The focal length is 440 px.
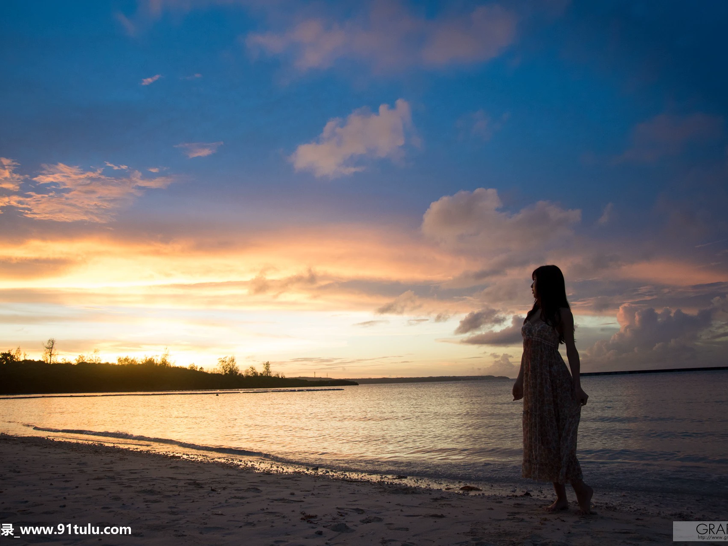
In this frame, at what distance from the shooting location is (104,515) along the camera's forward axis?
527 cm

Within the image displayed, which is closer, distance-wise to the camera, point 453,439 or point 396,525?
point 396,525

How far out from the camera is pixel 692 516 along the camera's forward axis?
6350 millimetres

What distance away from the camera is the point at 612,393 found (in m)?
59.1

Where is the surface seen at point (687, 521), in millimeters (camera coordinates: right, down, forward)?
(4218, 3251, 5610)

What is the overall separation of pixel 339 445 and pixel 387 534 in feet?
40.8

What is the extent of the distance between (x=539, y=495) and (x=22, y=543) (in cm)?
756

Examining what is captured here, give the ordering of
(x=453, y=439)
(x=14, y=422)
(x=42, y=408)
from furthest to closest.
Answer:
(x=42, y=408)
(x=14, y=422)
(x=453, y=439)

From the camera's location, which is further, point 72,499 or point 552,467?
point 72,499

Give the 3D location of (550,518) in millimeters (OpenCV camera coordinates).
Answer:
(2294, 3026, 5308)

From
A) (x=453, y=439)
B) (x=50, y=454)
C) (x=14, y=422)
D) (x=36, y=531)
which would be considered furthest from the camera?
(x=14, y=422)

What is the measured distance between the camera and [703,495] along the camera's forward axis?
8223mm

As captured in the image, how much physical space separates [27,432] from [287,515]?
20942 millimetres

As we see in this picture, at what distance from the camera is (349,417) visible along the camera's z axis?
3294cm

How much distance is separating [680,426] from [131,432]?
2651 cm

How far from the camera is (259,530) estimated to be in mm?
4858

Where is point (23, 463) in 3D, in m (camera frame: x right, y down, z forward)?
(-7.44, 4.19, 9.70)

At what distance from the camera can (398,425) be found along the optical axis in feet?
82.4

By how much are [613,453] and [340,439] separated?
10.5 meters

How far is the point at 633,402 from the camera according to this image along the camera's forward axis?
130ft

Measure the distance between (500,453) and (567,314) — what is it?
10278mm

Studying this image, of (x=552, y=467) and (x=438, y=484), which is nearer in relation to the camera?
(x=552, y=467)

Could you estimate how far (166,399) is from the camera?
8011cm
